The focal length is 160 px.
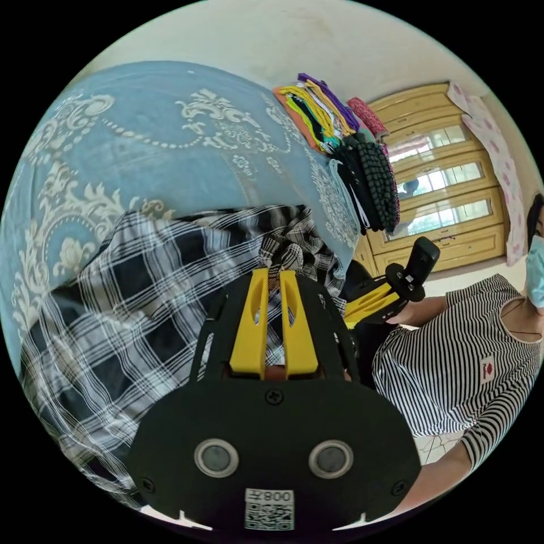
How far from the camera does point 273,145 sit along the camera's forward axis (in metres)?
0.404

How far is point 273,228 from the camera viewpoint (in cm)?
31.8

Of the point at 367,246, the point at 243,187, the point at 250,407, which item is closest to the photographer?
the point at 250,407

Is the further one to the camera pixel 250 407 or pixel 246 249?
pixel 246 249

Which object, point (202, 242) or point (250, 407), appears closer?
point (250, 407)

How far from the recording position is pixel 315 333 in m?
0.075

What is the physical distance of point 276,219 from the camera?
12.68 inches

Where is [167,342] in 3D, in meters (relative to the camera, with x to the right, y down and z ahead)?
(-0.125, 0.078, 0.154)

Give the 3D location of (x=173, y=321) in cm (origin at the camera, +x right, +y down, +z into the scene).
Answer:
(-12.0, 5.5, 16.6)

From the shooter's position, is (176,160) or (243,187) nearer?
(176,160)

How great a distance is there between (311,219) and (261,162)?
20.2 cm

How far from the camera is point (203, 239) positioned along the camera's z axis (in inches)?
8.14

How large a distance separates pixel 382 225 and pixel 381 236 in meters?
1.256

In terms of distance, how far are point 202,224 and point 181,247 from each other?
0.045 meters

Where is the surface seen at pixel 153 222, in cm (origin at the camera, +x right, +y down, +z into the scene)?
(-14.4, -6.5, 15.4)

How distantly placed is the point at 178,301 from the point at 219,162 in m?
0.271

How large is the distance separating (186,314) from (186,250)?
8.2 cm

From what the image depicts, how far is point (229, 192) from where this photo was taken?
10.53 inches

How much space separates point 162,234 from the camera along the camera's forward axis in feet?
0.539

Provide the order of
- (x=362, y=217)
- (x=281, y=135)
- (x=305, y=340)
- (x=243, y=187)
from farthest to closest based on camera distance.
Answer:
(x=362, y=217) > (x=281, y=135) > (x=243, y=187) > (x=305, y=340)

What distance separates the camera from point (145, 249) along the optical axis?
150 mm

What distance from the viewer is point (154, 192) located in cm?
17.4

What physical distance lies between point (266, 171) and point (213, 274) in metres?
0.300
